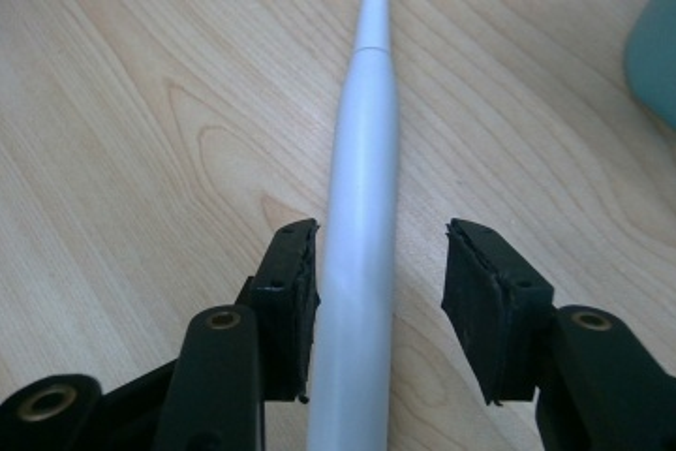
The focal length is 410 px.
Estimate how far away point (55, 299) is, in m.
0.163
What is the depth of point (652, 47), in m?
0.141
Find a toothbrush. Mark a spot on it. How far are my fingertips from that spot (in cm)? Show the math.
Where the fingertips would meet: pixel (380, 249), depth ~ 11.2 cm
Toothbrush: pixel (348, 423), depth ~ 12.3 cm
Ahead = object depth - fingertip depth = 12.3 - 11.2 = 1.1 cm
Right of the fingertips ~ -0.9 cm
Down from the fingertips ~ 5.4 cm
Straight-line distance = sqrt(ahead**2 + right**2 + down**2) = sqrt(1.1**2 + (-0.9)**2 + 5.4**2) = 5.6 cm
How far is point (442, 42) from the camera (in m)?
0.172
